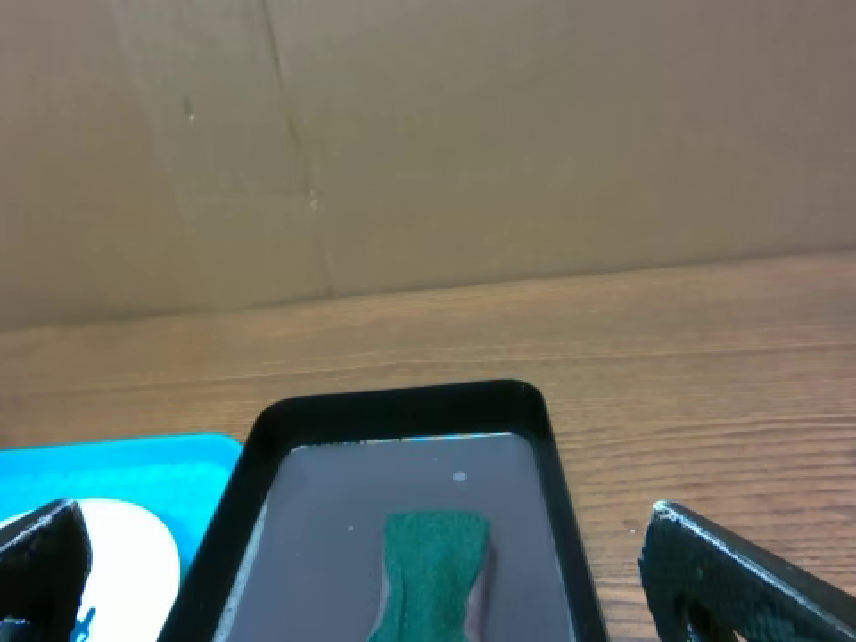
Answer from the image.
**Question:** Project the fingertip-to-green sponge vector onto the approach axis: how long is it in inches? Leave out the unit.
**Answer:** 5.5

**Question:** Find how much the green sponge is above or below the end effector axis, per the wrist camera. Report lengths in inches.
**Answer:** down 5.8

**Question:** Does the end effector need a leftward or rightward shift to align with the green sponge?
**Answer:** right

